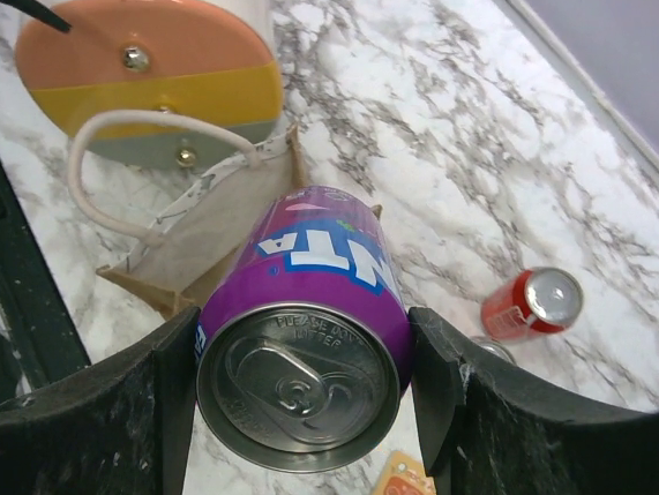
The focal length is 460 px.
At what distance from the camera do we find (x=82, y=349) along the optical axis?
1.638 ft

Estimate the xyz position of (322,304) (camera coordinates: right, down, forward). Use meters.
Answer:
(-0.002, 0.014, 0.111)

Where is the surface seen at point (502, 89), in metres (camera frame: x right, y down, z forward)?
(0.236, -0.215, 0.621)

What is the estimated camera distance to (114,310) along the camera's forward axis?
51.3 cm

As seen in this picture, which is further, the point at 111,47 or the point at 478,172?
the point at 478,172

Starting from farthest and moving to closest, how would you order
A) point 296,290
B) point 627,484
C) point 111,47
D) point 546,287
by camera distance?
point 546,287, point 111,47, point 296,290, point 627,484

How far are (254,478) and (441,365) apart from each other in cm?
42.8

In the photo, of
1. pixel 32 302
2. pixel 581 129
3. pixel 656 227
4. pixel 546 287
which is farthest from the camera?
pixel 581 129

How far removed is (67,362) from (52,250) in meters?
0.135

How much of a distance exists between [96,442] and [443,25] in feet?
2.323

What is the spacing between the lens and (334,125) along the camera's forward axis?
0.597 m

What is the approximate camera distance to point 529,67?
634 mm

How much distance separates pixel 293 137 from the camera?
0.421 metres

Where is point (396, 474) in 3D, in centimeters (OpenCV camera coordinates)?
(6.8, 23.2, 45.6)

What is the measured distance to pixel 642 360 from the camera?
0.507 m

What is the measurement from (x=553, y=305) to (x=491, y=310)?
0.081 m

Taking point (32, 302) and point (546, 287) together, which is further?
point (32, 302)

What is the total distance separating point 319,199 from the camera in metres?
0.180

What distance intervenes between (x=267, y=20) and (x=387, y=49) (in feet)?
0.860

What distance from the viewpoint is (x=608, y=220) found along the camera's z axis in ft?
1.843

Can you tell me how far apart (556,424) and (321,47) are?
2.147ft

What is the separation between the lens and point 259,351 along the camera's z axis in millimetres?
114
